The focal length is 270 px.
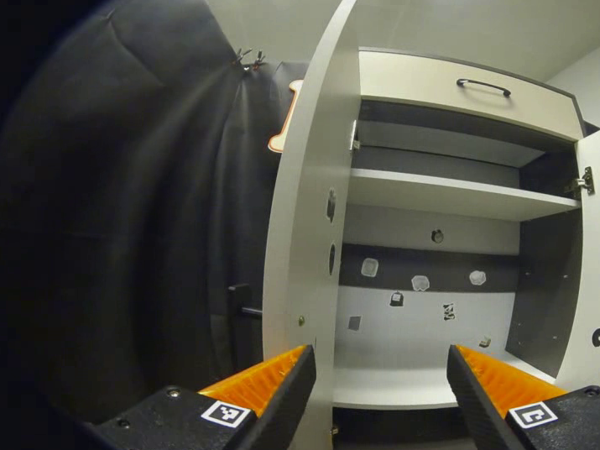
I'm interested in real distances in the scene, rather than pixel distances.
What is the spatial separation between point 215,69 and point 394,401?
3.719 feet

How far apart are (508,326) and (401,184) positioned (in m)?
0.58

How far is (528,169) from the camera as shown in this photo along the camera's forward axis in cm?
54.6

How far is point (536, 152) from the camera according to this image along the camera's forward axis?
46.9 cm

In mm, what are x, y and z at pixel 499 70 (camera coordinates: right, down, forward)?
(420, -427, 396)

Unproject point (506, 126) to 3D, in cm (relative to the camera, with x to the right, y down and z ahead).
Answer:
(41.3, -25.0, 40.5)

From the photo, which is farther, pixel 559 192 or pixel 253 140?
pixel 253 140

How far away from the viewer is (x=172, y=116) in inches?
25.45

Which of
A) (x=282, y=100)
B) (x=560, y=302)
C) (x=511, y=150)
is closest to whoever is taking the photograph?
(x=560, y=302)

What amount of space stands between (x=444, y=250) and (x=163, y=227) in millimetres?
772

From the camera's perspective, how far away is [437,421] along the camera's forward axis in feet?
1.52

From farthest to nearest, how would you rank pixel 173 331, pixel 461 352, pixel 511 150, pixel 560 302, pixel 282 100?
pixel 282 100, pixel 173 331, pixel 511 150, pixel 560 302, pixel 461 352

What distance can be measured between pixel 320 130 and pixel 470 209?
52.4 cm

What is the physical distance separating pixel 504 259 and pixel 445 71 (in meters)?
0.58

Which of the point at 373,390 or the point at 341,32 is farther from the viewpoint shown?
the point at 373,390

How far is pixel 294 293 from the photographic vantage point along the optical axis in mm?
177

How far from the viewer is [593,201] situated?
27.9 cm

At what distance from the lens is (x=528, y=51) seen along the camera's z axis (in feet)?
3.76

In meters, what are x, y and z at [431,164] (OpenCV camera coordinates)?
(0.368, -0.202, 0.684)

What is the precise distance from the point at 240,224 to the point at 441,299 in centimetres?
65.4

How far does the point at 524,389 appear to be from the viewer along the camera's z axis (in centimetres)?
6.1

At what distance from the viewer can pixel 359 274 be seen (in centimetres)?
68.1

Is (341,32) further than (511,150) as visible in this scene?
No
